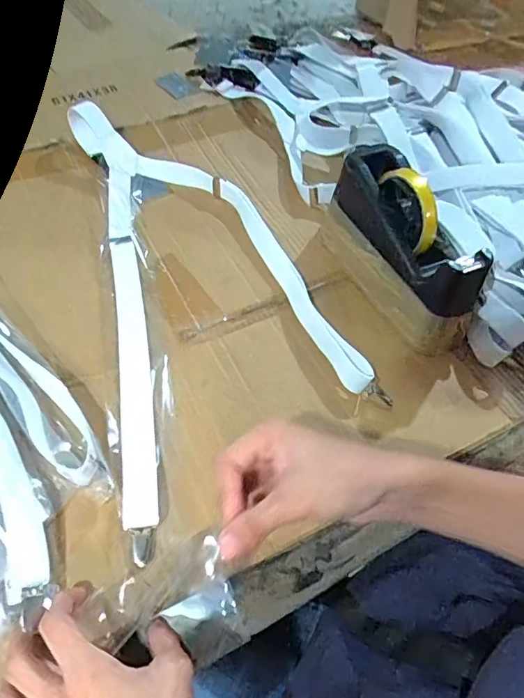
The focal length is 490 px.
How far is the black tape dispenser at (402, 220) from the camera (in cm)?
47.0
